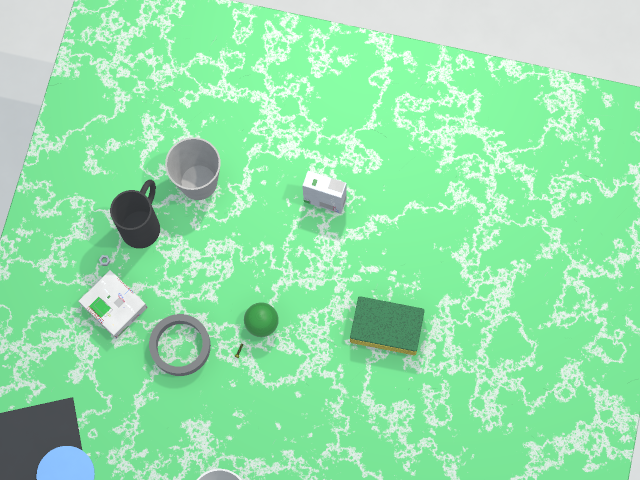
sensor-to-sponge at column 387, row 325 distance: 2.32 m
the box at column 113, row 304 camera distance: 2.34 m
the surface at column 625, row 117 camera depth: 2.45 m
point-to-point distance the surface at column 550, row 303–the mug at column 136, row 216: 0.70 m
the surface at column 550, row 303 camera depth: 2.36 m
the surface at column 238, row 261 z distance from camera: 2.39 m
the mug at column 136, row 216 depth from viewpoint: 2.41 m
depth at the surface at column 607, row 146: 2.44 m
